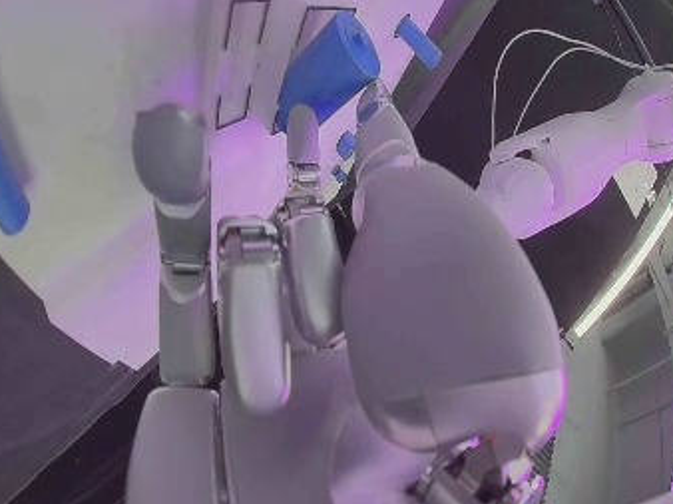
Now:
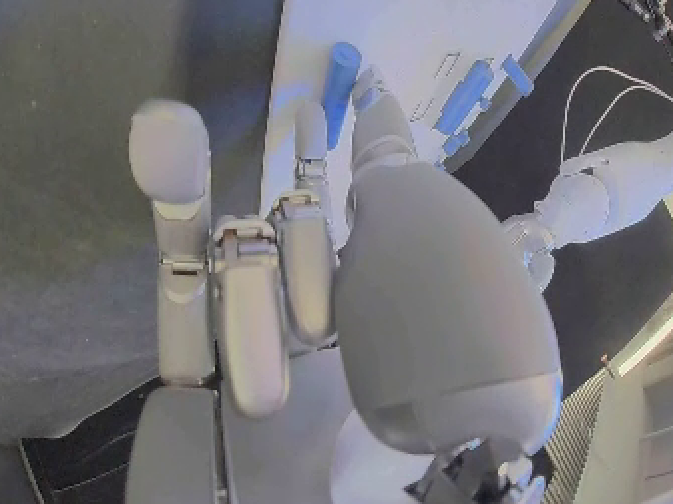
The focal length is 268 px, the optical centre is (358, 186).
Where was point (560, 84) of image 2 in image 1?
[487, 53]
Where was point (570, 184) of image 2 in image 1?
[504, 172]
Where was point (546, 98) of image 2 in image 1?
[469, 71]
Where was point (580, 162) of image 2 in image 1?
[514, 143]
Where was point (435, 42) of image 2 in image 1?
out of view
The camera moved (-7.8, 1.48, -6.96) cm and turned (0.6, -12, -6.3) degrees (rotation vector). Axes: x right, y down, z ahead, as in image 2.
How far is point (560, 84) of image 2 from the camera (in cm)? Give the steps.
In image 1: (487, 53)
Lens distortion: too large to triangulate
Depth ≈ 60.4 cm
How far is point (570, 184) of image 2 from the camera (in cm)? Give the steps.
In image 1: (504, 172)
Lens distortion: too large to triangulate
Depth ≈ 33.2 cm
